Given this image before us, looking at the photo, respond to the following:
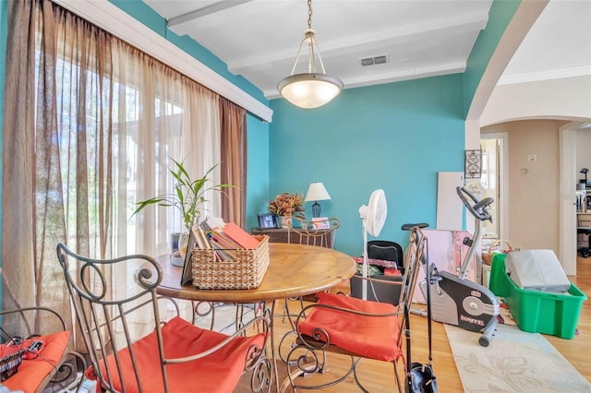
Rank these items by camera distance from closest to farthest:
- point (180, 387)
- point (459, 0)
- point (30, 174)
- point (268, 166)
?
point (180, 387), point (30, 174), point (459, 0), point (268, 166)

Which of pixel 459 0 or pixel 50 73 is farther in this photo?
pixel 459 0

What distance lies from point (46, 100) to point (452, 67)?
374cm

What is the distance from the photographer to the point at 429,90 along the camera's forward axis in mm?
3367

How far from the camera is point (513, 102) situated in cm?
318

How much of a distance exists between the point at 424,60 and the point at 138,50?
9.56ft

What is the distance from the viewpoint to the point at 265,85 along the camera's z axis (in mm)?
3721

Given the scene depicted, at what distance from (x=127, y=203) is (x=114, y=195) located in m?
0.12

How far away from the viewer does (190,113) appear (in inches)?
102

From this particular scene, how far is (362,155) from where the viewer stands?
3.62 meters

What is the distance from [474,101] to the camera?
274 centimetres

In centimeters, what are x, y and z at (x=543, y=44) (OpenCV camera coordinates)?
(237, -145, 256)

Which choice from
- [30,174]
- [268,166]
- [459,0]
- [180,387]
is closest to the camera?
[180,387]

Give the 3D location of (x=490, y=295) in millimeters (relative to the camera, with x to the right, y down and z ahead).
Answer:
(1607, 817, 2199)

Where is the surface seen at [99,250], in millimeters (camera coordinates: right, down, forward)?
(-1298, 357, 1768)

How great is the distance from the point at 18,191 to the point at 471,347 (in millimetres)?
3053

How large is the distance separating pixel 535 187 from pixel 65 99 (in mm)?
5981

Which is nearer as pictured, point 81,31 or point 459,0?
point 81,31

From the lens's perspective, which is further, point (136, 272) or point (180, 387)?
point (136, 272)

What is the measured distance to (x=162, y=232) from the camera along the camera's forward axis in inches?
90.1

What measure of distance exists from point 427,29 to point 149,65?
245 centimetres

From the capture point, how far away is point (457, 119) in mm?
3268

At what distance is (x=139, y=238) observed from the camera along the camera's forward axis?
208 centimetres
